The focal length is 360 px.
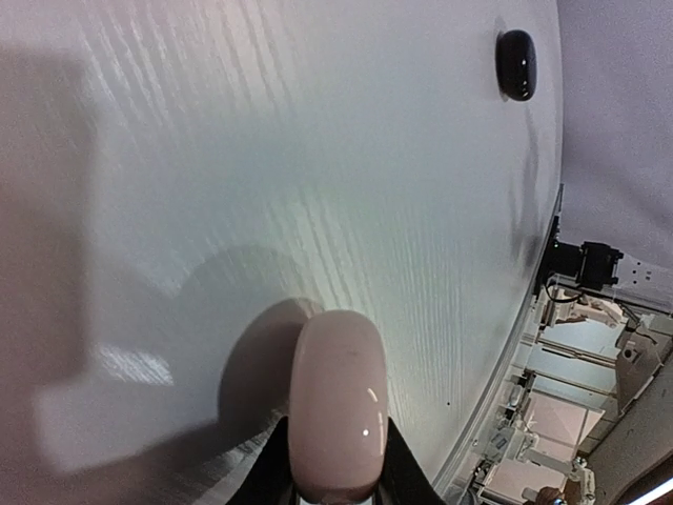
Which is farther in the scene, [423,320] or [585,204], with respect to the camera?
[585,204]

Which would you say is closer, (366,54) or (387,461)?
(387,461)

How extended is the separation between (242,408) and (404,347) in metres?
0.09

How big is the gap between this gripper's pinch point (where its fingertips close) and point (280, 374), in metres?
0.02

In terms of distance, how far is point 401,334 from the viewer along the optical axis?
15.3cm

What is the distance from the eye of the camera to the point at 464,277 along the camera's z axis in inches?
8.11

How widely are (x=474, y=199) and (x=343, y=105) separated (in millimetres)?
128

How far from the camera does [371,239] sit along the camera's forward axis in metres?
0.12

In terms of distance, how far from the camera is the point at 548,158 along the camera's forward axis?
0.43 meters

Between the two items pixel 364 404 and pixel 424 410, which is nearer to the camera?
pixel 364 404

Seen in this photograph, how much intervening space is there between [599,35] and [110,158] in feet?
2.58

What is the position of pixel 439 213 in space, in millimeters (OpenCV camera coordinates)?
(47, -15, 156)

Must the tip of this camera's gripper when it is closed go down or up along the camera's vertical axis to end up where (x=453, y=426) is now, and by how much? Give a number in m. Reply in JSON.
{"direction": "down", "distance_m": 0.124}

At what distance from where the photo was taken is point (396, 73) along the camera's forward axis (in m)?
0.11

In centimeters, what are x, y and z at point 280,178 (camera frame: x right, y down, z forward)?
(-1.3, -1.6, 8.3)

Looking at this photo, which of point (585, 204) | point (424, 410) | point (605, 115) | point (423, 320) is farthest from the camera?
point (585, 204)

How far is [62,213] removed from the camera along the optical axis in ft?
0.16

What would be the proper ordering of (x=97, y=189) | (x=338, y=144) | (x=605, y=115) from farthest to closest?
1. (x=605, y=115)
2. (x=338, y=144)
3. (x=97, y=189)

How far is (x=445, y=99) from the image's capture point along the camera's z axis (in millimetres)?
140

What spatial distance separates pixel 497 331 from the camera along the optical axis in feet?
1.16

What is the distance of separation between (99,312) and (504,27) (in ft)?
0.88

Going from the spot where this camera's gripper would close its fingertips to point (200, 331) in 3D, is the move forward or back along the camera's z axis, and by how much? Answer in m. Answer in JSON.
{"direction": "back", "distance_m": 0.018}

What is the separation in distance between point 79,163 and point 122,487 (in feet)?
0.24

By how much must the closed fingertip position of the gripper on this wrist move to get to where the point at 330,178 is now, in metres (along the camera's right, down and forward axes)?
(-0.001, -0.071, 0.003)

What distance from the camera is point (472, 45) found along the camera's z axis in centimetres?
15.6

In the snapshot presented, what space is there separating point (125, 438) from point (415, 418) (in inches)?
7.27

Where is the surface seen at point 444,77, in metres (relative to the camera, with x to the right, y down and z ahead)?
(0.047, -0.072, 0.136)
